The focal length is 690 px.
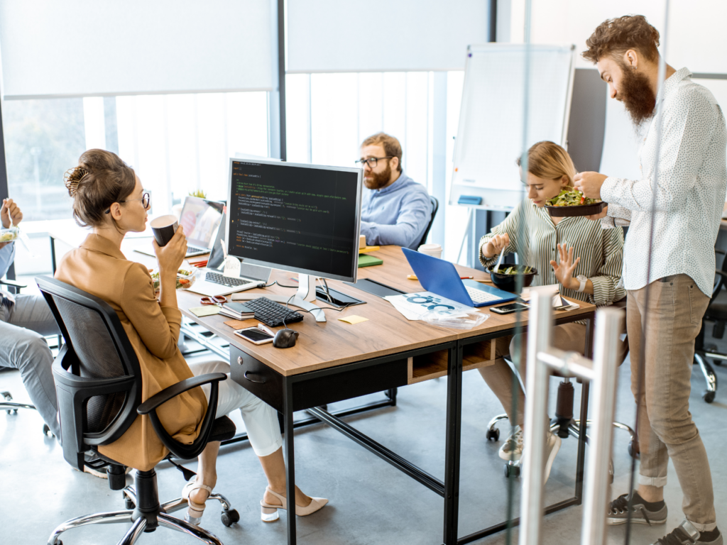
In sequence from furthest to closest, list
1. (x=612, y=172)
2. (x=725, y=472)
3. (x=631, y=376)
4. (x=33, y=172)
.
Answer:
(x=33, y=172)
(x=725, y=472)
(x=612, y=172)
(x=631, y=376)

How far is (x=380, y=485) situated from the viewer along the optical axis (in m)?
2.41

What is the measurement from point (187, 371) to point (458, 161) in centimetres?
274

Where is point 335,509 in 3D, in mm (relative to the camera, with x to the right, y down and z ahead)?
(-92, 776, 2262)

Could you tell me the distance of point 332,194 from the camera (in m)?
2.09

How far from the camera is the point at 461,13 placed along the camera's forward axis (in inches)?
182

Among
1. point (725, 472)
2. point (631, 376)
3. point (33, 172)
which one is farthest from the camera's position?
point (33, 172)

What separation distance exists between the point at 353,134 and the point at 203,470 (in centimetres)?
291

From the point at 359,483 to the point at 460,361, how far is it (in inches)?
29.4

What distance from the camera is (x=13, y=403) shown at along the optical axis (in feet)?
9.33

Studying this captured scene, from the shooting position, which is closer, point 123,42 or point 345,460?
point 345,460

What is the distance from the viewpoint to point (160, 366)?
5.85 ft

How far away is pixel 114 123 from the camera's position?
13.1 feet

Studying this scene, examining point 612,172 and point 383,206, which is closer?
point 612,172

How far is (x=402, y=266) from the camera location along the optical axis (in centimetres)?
275

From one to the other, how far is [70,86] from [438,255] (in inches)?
84.5

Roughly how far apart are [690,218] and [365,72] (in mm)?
3409

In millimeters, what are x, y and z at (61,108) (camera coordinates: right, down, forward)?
(-1862, -1008, 4250)

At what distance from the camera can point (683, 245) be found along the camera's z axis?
3.95 ft

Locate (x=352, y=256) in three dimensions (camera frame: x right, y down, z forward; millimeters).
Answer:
(-33, -48, 2066)

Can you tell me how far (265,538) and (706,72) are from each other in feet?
5.63

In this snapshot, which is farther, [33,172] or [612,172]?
[33,172]

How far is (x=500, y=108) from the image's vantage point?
3990 millimetres
